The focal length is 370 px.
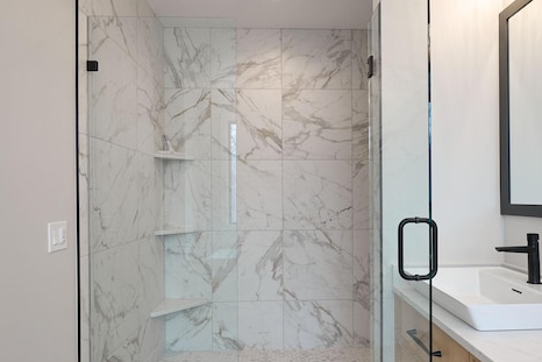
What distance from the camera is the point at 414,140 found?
4.61 feet

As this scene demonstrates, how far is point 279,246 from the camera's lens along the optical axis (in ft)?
10.3

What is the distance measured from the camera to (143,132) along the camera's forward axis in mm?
2036

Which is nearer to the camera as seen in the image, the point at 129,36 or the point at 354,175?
the point at 129,36

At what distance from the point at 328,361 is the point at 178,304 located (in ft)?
4.68

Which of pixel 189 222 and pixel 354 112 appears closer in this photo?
pixel 189 222

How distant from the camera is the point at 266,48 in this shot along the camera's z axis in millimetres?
3186

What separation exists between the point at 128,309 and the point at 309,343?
1.63 meters

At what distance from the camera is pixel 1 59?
1335 millimetres

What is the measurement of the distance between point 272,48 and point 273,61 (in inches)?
4.2

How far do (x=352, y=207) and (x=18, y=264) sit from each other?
92.7 inches

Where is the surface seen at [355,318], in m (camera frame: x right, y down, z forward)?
(0.72, 1.17, 3.08)

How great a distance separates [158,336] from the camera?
2127 millimetres

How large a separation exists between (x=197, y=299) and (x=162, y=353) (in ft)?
1.38

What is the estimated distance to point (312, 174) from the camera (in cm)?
314

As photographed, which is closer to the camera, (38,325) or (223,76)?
(38,325)

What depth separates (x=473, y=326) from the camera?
1.19 meters

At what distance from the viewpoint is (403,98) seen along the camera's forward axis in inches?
61.4

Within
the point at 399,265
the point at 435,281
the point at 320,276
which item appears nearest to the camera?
the point at 399,265

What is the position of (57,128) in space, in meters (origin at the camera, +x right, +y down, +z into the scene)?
(-0.91, -0.22, 1.66)

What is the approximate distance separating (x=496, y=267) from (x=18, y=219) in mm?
2130

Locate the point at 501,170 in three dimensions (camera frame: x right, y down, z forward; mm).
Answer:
(1203, -54, 1872)

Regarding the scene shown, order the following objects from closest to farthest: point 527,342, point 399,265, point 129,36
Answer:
point 527,342
point 399,265
point 129,36
